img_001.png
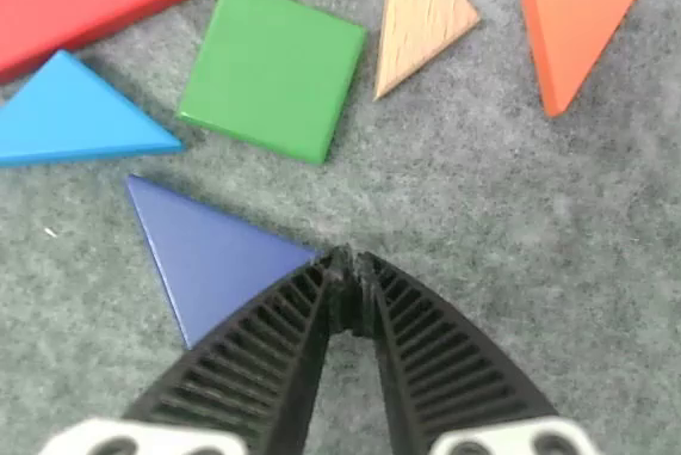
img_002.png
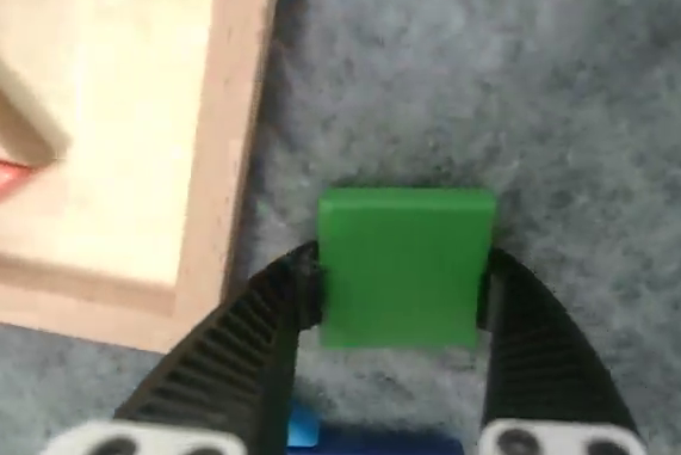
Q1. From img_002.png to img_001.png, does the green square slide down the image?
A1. No.

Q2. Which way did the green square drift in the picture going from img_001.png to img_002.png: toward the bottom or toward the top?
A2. Toward the bottom.

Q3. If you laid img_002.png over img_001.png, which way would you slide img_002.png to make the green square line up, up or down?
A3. Up.

